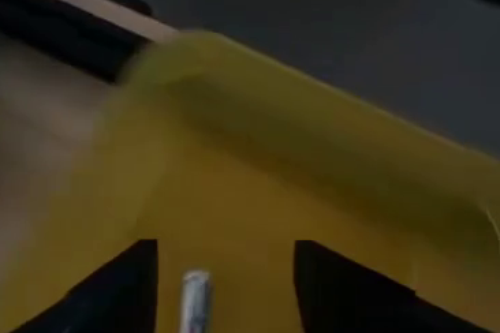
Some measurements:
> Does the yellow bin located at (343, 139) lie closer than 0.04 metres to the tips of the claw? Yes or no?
no
